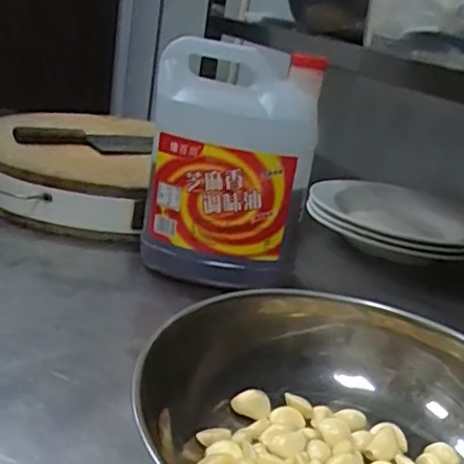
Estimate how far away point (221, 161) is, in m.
0.67
